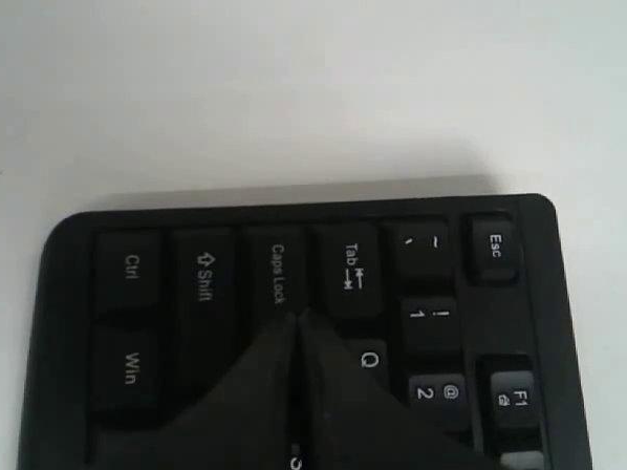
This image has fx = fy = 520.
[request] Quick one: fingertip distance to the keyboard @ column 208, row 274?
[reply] About 3.4 centimetres from the keyboard @ column 208, row 274.
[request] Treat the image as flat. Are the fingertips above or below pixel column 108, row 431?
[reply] In the image, the fingertips are above pixel column 108, row 431.
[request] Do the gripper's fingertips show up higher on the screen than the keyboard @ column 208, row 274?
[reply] No.
